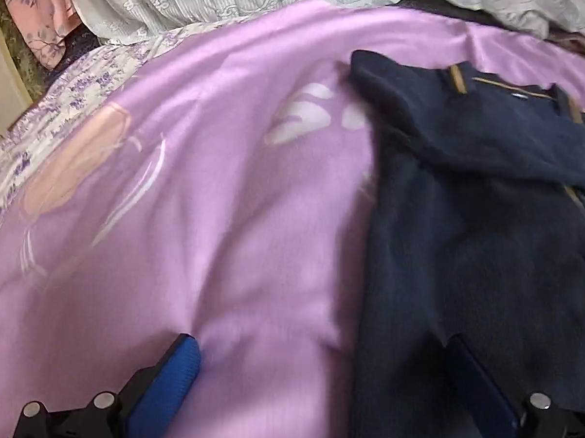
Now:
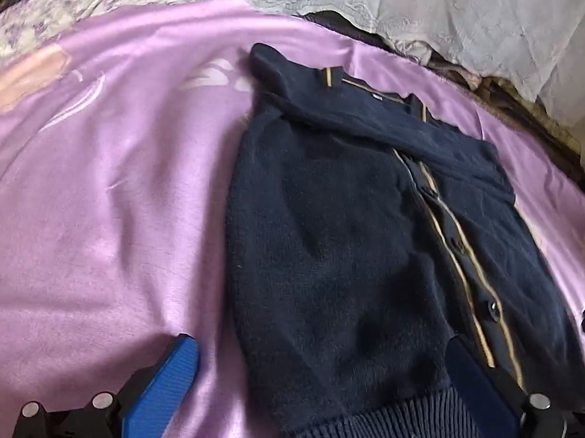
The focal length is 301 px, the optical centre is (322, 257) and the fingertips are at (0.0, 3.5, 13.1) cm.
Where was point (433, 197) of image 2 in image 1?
out of view
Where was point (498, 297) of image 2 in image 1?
out of view
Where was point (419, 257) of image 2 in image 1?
out of view
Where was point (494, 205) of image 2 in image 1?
out of view
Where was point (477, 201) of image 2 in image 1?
out of view
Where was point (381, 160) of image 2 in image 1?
[557, 212]
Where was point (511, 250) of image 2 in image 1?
out of view
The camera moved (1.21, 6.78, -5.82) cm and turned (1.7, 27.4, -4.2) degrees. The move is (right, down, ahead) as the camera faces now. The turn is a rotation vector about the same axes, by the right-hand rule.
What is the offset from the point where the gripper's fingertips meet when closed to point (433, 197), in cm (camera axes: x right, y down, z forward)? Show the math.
Match in image 1: out of view, so can't triangulate
Depth ≈ 23.2 cm
Right of the camera ≈ 9.1 cm
Down from the camera ≈ -4.9 cm
From the fingertips = (right, down, depth) − fingertips = (9.1, -4.9, 23.2) − (0.0, 3.5, 13.1) = (9.1, -8.4, 10.1) cm
Between the fingers? no
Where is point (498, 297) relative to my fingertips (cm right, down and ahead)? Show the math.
Match in image 1: out of view, so can't triangulate
Depth ≈ 18.3 cm
Right of the camera ≈ 12.3 cm
Down from the camera ≈ 2.8 cm
From the fingertips = (right, down, depth) − fingertips = (12.3, 2.8, 18.3) − (0.0, 3.5, 13.1) = (12.3, -0.7, 5.2) cm
Between the fingers? no
